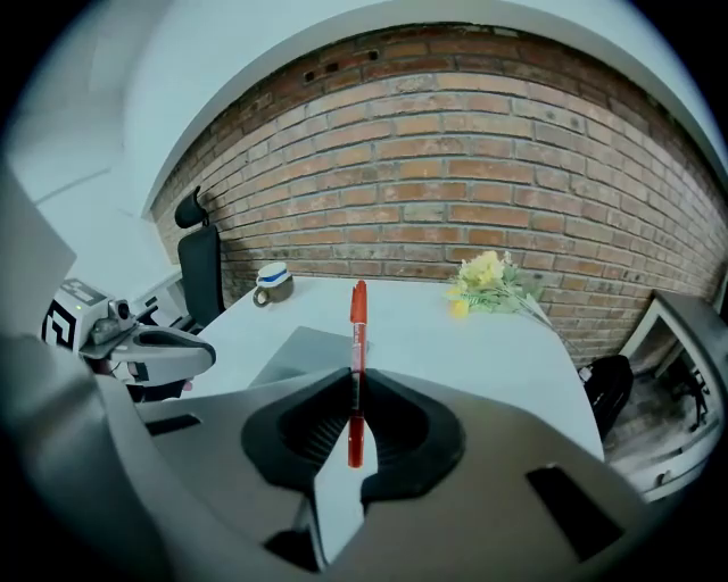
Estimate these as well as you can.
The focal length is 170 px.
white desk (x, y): (499, 354)
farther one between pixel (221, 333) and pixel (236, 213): pixel (236, 213)
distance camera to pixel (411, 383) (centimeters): 9
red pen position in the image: (357, 330)
